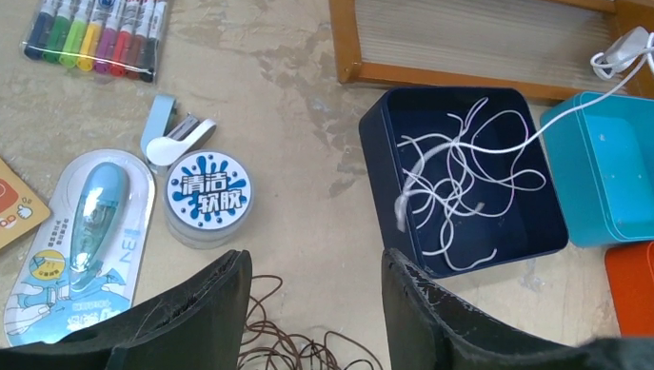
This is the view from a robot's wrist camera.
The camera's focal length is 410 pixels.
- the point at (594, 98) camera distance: 50.0 cm
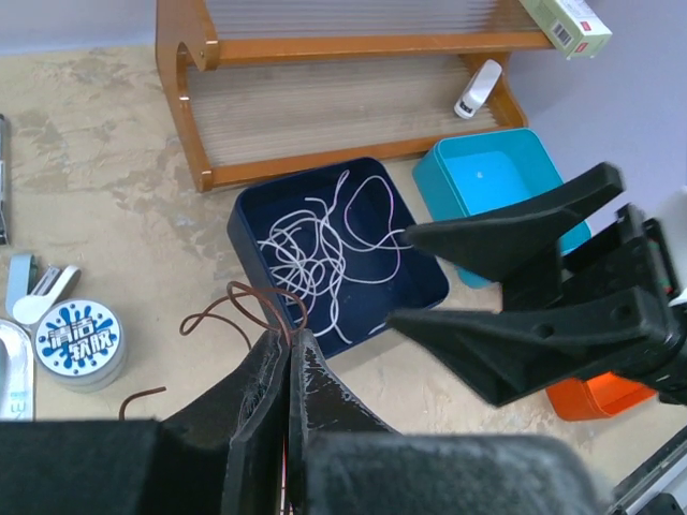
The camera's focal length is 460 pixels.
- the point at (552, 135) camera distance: 77.5 cm
